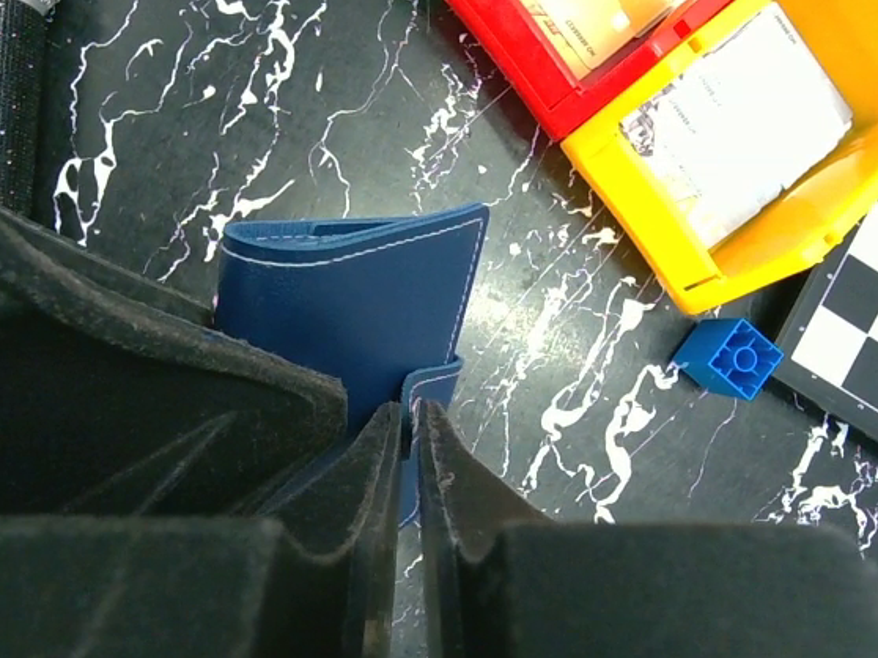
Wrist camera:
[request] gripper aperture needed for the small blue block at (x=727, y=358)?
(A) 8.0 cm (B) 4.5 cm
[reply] B
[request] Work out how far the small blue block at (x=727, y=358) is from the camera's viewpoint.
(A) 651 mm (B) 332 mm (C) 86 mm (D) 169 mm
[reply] B
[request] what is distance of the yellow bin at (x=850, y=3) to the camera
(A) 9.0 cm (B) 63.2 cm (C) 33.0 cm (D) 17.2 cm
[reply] C
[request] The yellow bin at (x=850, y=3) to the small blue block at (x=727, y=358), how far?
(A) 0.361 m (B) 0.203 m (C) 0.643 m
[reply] B
